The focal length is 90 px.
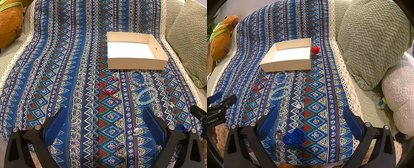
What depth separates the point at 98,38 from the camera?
1.327ft

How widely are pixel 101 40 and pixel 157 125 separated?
40.9cm

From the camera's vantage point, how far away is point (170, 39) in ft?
1.186

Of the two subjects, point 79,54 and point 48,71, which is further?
point 79,54

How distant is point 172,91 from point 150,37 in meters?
0.255

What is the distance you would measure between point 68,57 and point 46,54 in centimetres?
11.8

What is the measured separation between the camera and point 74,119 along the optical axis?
210 mm

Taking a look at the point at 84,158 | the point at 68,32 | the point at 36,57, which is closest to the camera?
the point at 84,158

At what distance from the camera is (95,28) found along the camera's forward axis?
396 millimetres

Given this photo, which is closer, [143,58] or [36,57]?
[143,58]

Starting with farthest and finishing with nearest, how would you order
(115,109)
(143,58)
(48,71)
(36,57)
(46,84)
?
(36,57) > (48,71) > (46,84) > (143,58) > (115,109)

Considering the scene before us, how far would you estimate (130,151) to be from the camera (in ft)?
0.528

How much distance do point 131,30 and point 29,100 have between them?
52.7 centimetres

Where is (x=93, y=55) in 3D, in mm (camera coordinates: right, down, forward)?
(-36, -109, 339)

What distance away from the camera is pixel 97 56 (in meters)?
0.335

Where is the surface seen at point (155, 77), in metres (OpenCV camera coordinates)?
(0.168, -0.022, 0.270)

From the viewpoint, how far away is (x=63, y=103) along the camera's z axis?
23.5 cm

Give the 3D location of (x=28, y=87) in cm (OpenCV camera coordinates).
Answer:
(-27.8, 1.6, 26.2)

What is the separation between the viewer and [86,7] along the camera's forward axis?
0.332 m

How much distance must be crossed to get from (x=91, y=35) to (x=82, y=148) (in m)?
0.445

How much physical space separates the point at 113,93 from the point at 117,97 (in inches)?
0.63

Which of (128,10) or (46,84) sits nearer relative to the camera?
(46,84)

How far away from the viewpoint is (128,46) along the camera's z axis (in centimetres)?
36.7
